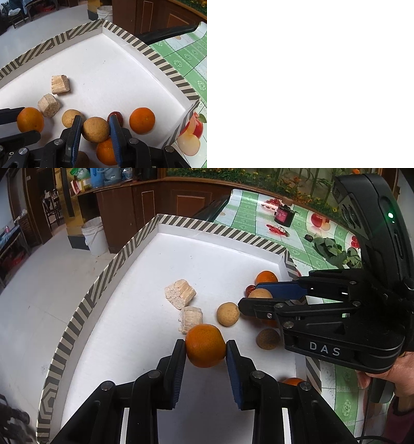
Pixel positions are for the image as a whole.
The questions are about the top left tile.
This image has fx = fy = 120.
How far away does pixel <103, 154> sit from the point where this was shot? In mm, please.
approximately 100mm

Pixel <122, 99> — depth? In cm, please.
approximately 15.8cm

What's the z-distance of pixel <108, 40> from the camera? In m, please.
approximately 0.227m

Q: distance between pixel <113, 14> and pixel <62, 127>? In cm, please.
approximately 161.6cm

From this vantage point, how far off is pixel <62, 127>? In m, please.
approximately 0.135m

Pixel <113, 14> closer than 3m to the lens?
yes

